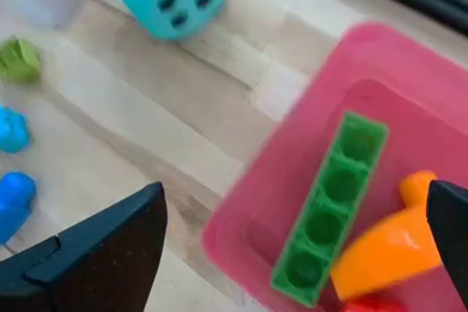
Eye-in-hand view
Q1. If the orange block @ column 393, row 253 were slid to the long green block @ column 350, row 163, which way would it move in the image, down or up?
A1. up

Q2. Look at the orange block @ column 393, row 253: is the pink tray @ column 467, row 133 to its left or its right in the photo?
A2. right

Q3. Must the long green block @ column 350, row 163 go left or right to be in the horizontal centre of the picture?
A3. left

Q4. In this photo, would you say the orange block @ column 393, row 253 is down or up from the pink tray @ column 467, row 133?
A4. down

